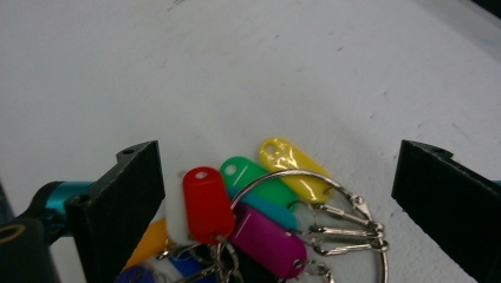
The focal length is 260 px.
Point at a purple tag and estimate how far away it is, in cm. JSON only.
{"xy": [268, 244], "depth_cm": 11.8}
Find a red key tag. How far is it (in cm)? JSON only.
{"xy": [209, 214], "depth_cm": 12.2}
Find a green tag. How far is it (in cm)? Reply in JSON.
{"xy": [240, 171], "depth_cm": 14.1}
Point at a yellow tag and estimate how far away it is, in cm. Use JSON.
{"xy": [280, 156], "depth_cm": 14.6}
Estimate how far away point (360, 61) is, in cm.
17.4
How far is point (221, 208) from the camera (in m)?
0.123
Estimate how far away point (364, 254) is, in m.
0.133
